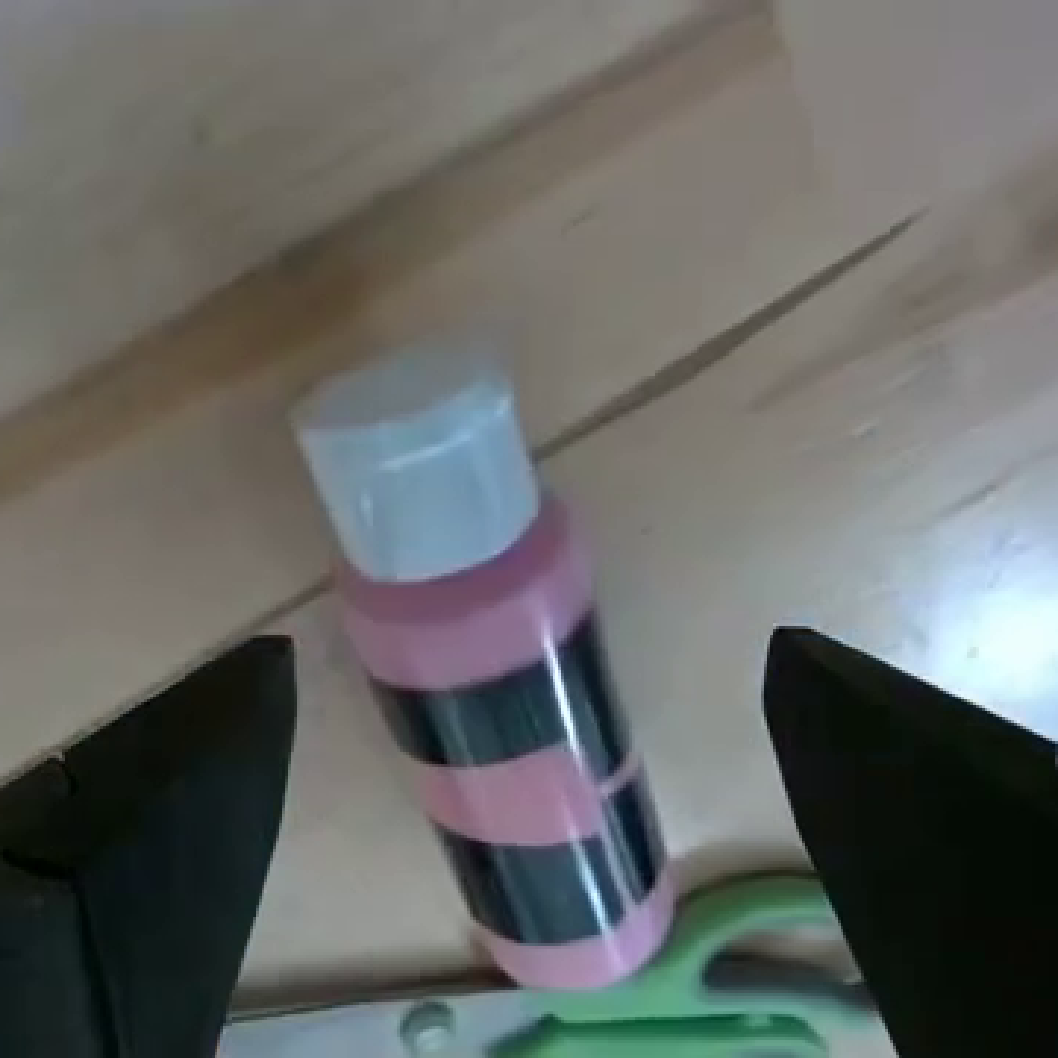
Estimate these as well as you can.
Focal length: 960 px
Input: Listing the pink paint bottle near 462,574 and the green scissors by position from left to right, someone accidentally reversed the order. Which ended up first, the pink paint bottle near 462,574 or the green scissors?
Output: the green scissors
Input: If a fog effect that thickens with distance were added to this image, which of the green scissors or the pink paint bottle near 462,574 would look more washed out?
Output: the green scissors
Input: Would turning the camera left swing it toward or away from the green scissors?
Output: away from
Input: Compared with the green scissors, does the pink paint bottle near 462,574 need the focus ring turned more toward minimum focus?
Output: yes
